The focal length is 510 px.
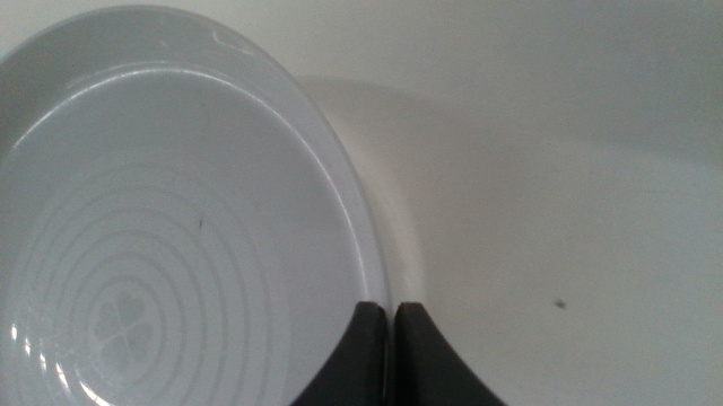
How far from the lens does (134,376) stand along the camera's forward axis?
0.16m

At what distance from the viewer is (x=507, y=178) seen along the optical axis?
215 millimetres

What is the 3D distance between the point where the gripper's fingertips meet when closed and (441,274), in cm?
10.4

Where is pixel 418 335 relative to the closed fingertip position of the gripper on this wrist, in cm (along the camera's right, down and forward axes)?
(0.4, -0.6, -2.1)

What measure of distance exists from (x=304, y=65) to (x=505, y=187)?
0.12m

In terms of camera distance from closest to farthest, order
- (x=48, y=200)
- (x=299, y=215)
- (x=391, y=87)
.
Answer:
(x=299, y=215)
(x=48, y=200)
(x=391, y=87)

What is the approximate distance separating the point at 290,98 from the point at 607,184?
0.15 metres

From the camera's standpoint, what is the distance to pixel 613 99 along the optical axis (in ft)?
0.69

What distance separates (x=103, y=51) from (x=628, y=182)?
0.652ft

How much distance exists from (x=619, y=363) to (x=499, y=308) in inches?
1.85

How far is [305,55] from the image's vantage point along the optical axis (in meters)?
0.26

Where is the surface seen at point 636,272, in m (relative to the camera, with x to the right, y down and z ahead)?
(0.105, 0.027, 0.197)

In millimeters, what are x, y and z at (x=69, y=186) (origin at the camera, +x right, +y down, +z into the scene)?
(-99, -5, 173)

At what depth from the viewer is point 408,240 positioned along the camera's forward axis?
0.23 metres

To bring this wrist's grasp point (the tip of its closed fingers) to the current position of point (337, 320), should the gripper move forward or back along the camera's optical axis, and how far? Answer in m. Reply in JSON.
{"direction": "forward", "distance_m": 0.028}

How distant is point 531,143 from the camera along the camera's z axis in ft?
0.70

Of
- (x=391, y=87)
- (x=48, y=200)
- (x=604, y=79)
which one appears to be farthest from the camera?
(x=391, y=87)

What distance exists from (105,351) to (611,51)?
0.725 feet

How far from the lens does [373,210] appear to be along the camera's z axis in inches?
9.18

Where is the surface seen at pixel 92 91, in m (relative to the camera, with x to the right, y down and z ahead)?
(-0.093, -0.038, 0.176)

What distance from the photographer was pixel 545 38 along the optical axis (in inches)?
8.72

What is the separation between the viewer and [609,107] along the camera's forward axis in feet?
0.69

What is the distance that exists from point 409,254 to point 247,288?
0.09 meters

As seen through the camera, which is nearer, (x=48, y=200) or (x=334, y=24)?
(x=48, y=200)

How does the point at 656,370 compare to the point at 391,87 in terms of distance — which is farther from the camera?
the point at 391,87

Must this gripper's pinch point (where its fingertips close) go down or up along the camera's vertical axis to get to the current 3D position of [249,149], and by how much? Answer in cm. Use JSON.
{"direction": "up", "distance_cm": 4.8}

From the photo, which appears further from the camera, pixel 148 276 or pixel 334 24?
pixel 334 24
